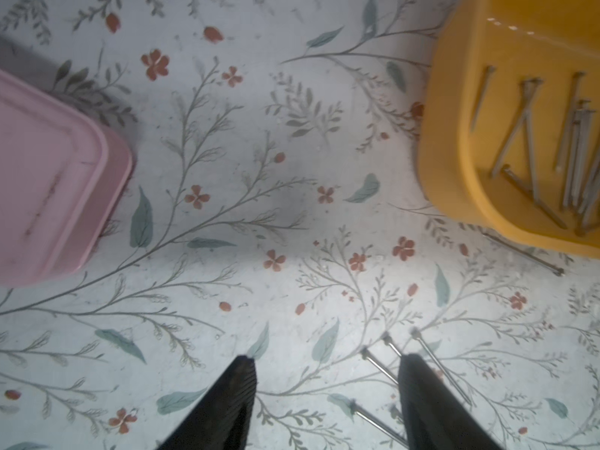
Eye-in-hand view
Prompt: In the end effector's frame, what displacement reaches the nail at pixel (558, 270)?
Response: 18.5 cm to the right, 3.2 cm down, 9.9 cm forward

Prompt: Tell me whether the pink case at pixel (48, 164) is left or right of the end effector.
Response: left

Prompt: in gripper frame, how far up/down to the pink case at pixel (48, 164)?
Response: 5.7 cm up

